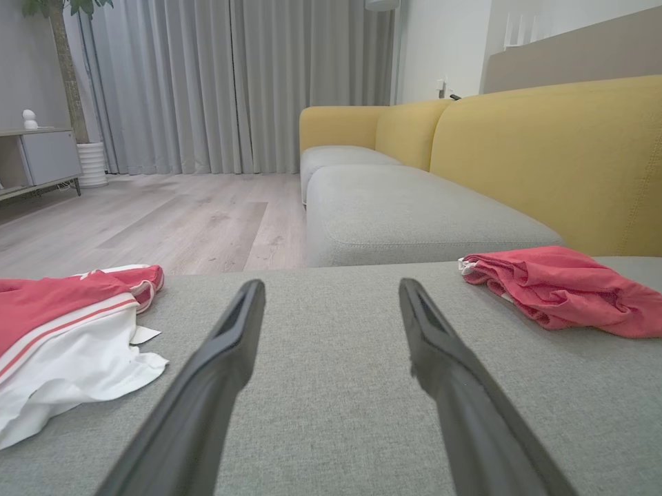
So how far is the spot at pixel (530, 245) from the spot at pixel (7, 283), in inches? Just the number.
32.8
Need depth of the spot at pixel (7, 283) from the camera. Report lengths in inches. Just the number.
11.3
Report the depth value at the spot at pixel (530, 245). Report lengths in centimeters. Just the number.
71.5
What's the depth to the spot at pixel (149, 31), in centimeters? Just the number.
316.0
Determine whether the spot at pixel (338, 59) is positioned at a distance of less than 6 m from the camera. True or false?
True
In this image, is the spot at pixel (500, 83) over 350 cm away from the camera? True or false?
False
